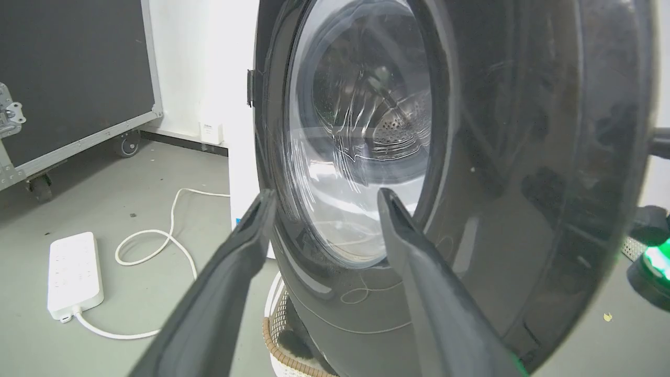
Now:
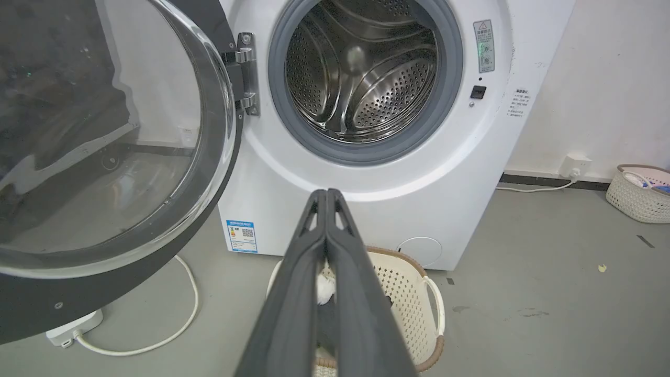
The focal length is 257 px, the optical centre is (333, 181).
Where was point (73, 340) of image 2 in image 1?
[72, 316]
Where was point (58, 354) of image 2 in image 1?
[55, 328]
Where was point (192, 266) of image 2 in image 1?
[196, 259]
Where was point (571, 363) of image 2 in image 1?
out of view
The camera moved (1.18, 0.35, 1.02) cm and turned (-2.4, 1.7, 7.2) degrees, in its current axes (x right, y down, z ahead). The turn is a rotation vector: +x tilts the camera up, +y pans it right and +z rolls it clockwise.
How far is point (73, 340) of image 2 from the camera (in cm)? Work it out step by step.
Match in image 1: (72, 316)
Lens distortion: too large to triangulate
Depth ≈ 49.6 cm
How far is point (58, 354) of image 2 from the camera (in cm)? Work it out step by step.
Match in image 1: (55, 328)
Lens distortion: too large to triangulate
Depth ≈ 47.0 cm
